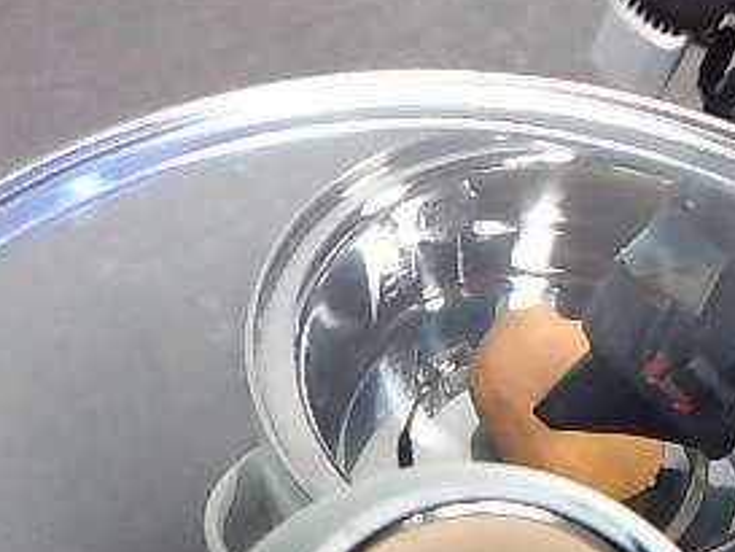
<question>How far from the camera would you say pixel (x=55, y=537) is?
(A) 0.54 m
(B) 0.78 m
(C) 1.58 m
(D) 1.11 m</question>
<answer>A</answer>
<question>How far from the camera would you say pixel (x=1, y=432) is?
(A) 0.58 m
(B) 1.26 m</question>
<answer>A</answer>
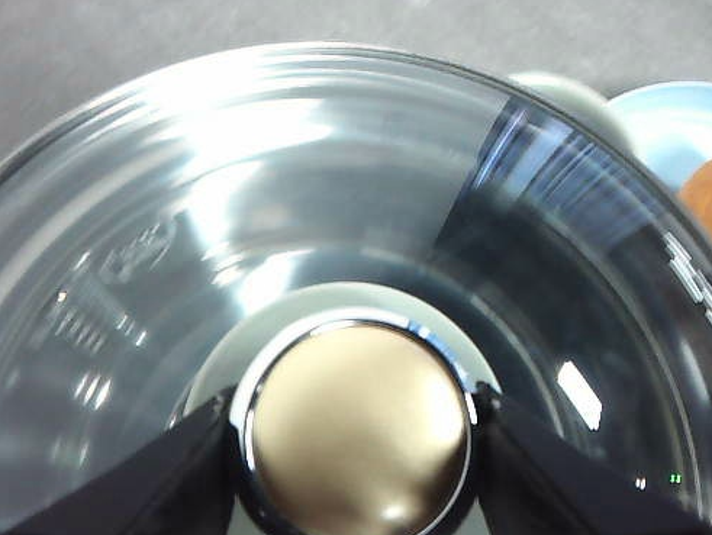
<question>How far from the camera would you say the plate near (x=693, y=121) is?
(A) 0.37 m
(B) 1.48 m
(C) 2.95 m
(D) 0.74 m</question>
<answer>A</answer>
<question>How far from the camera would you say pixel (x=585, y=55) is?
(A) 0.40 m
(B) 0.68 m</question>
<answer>A</answer>
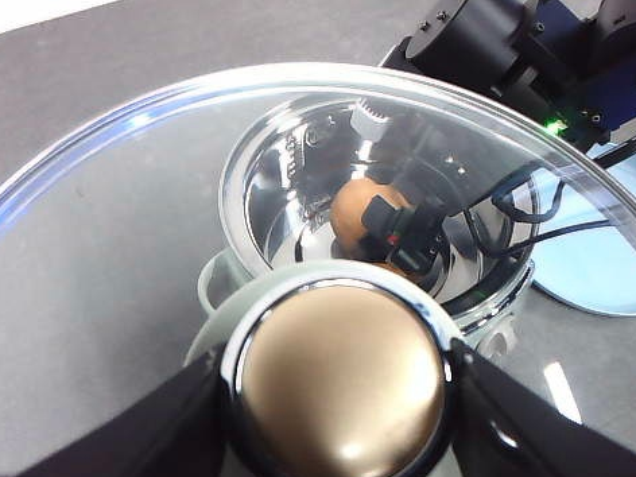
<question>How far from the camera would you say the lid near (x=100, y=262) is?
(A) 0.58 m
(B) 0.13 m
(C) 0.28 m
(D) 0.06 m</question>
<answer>A</answer>
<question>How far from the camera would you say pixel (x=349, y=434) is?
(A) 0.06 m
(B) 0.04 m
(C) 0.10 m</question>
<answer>C</answer>
